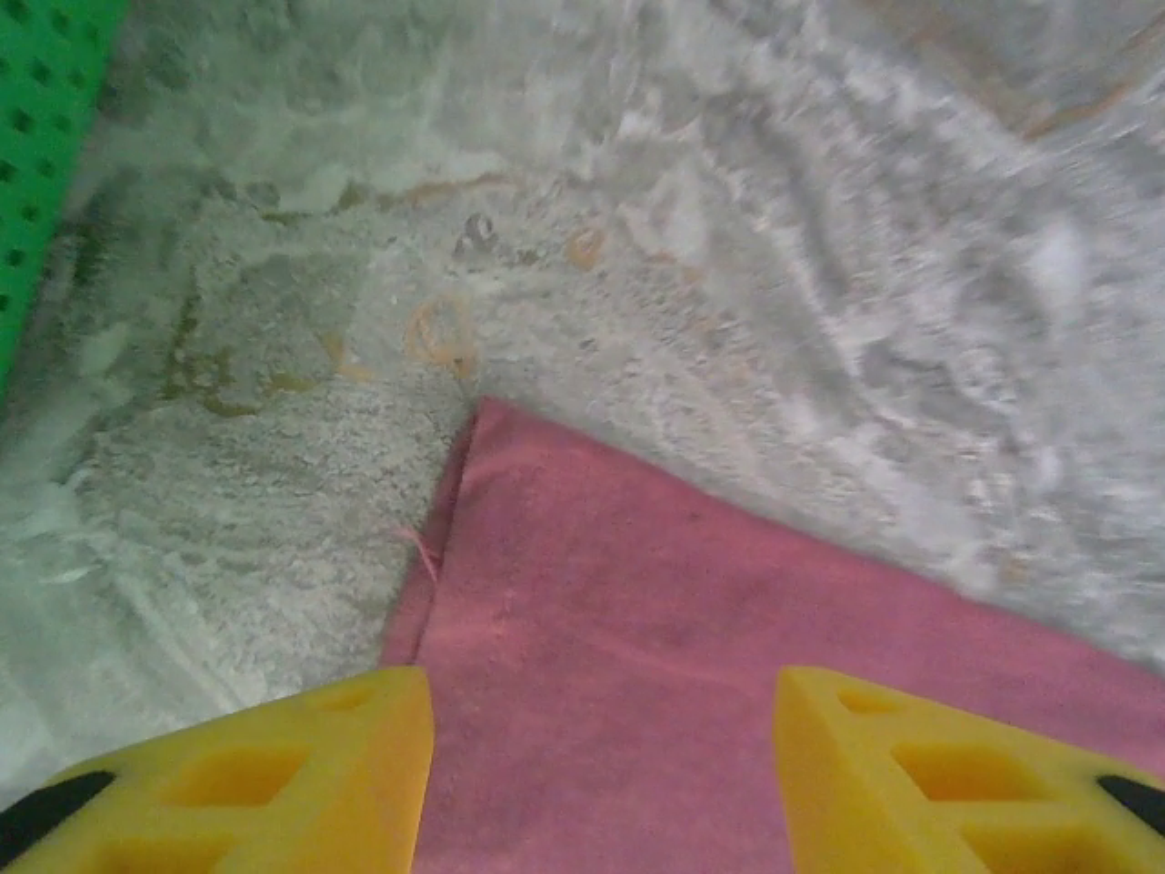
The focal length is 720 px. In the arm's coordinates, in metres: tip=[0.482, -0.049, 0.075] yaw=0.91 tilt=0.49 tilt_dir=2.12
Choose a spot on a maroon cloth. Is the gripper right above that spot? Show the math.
Maroon cloth: pixel (605, 632)
Going straight down, the gripper lands at: (553, 611)
Offset right in the image ≈ 0.010 m
Offset up in the image ≈ -0.005 m
Image right, in the arm's axes = (cos(yaw), sin(yaw)) = (cos(0.91), sin(0.91)) = (0.614, 0.790)
Image up, in the arm's axes = (-sin(yaw), cos(yaw)) = (-0.790, 0.614)
Move = offset right × image right + offset up × image up = 0.010 × (0.614, 0.790) + (-0.005) × (-0.790, 0.614) = (0.010, 0.005) m
Goal = tip + move = (0.482, -0.049) + (0.010, 0.005) = (0.492, -0.044) m
Length of the move = √(0.010² + 0.005²) = 0.011 m
Lined up (within 0.02 m)? 0.011 < 0.02, so yes
